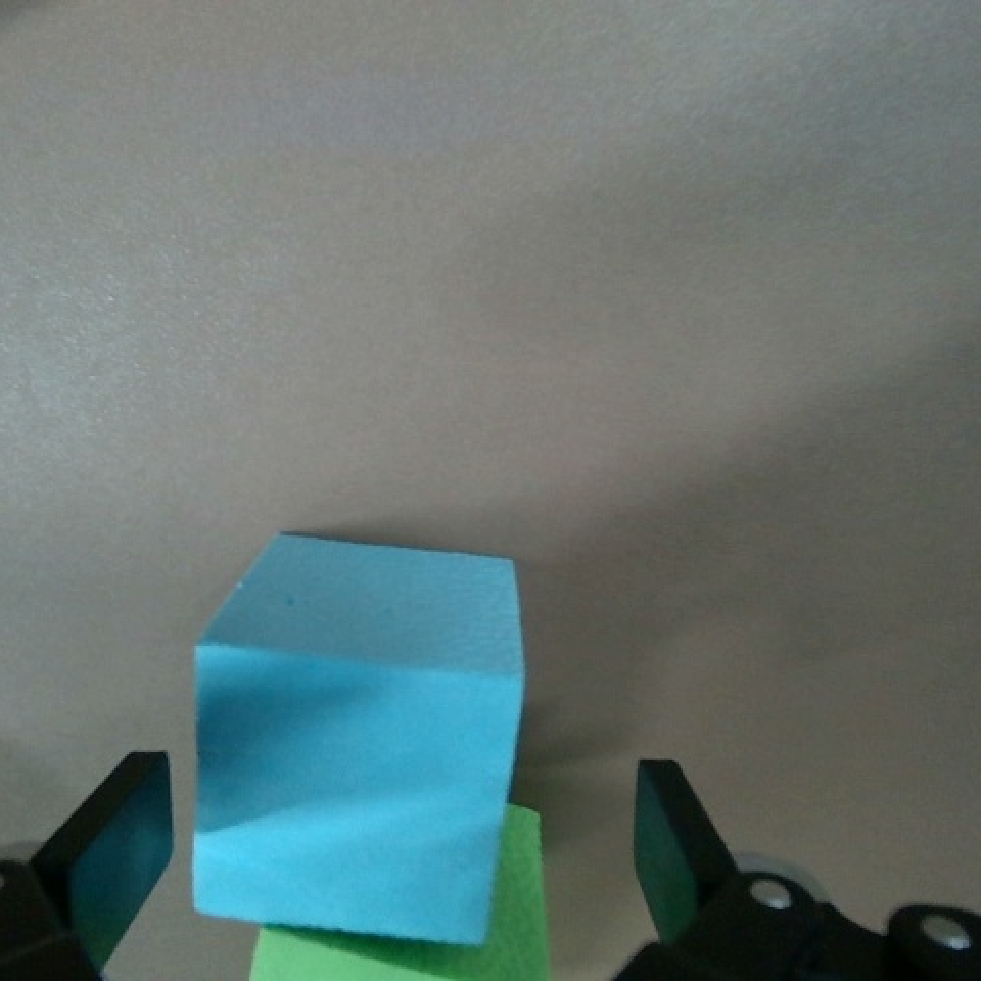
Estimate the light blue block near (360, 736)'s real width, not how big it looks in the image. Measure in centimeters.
5.7 cm.
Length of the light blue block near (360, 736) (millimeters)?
81 mm.
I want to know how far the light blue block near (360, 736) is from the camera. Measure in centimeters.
14.1 cm.
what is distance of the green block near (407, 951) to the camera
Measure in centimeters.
15.9 cm.
